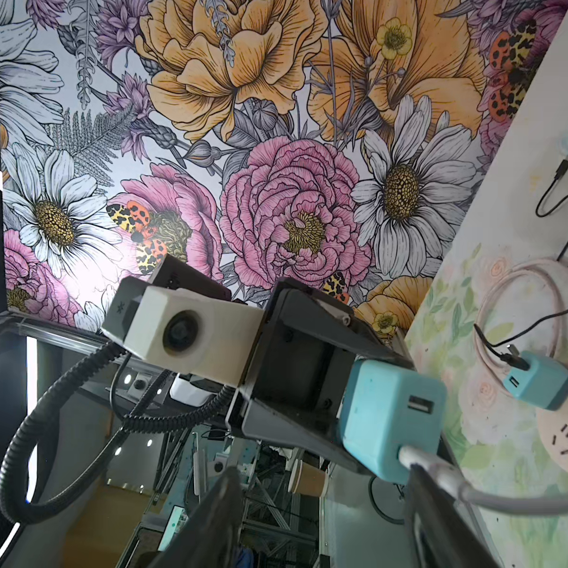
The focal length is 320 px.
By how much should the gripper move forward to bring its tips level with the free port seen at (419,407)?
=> ~3.1 cm
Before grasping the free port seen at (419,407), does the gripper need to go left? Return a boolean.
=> False
